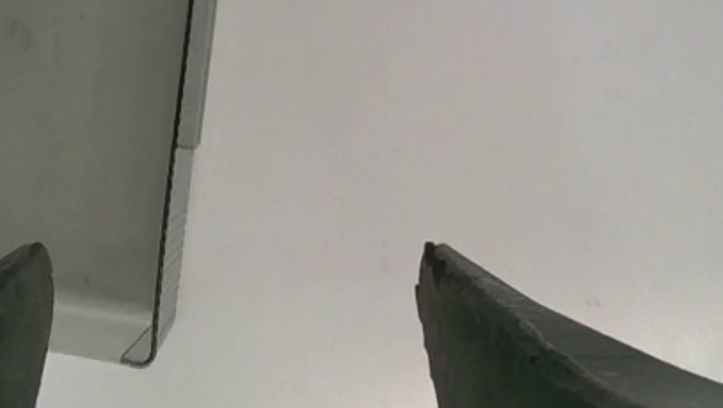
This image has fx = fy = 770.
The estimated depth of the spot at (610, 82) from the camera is 13.3 inches.
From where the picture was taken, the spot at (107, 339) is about 13.3 inches away.
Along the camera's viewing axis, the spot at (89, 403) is 13.5 inches out.
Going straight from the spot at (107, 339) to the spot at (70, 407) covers 1.5 inches.
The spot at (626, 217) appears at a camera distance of 13.7 inches.
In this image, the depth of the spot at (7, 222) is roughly 12.9 inches.
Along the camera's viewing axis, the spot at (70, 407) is 13.5 inches out.
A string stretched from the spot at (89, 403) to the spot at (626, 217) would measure 9.9 inches.
